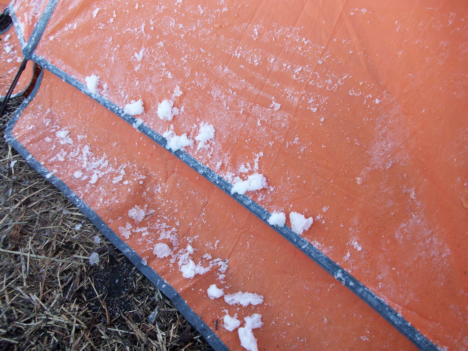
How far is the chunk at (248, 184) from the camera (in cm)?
88.2
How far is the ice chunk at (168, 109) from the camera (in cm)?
99.0
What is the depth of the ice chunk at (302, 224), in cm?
82.5
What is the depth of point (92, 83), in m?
1.077
